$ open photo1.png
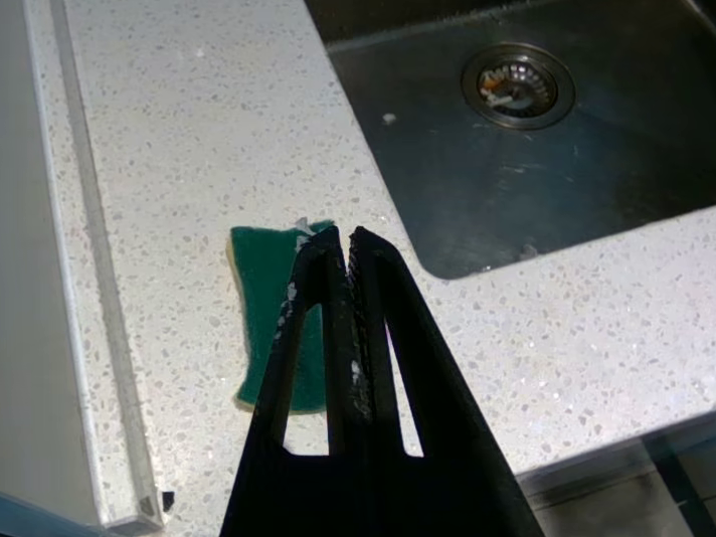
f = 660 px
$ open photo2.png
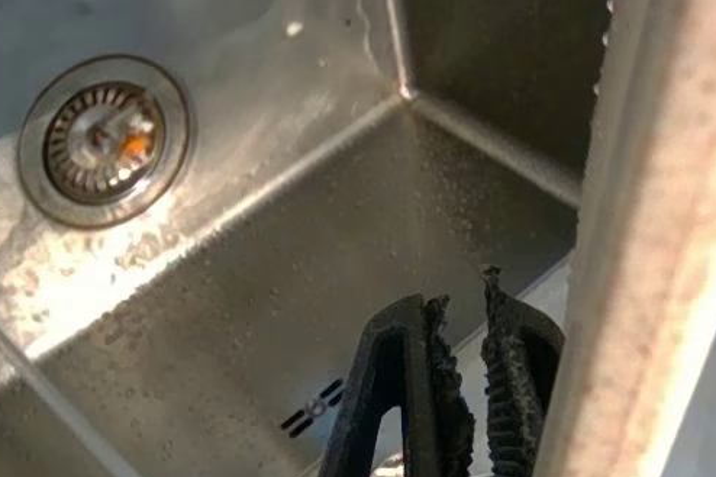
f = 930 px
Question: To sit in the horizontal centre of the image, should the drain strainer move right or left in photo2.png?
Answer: right

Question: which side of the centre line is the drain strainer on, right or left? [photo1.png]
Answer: right

